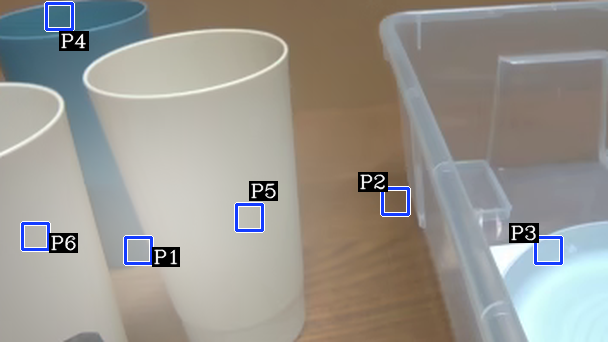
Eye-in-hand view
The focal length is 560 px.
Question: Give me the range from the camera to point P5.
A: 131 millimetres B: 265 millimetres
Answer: B

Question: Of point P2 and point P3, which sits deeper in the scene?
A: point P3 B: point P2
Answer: B

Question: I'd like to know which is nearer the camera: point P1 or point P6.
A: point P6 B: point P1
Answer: A

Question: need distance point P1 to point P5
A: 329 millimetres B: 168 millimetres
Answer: B

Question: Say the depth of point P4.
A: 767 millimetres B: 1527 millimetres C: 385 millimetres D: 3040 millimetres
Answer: C

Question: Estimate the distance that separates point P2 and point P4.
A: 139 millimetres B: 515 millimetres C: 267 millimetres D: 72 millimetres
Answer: C

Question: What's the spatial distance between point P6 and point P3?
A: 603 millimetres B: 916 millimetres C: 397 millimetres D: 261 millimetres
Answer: D

